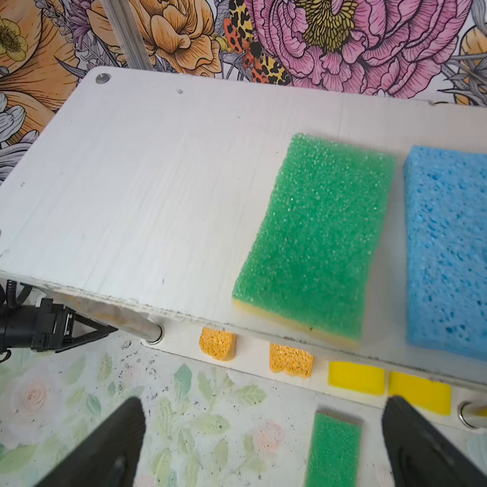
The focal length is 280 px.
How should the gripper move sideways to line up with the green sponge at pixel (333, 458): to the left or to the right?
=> right
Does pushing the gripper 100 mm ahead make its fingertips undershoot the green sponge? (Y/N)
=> Y
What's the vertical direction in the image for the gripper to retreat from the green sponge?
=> up
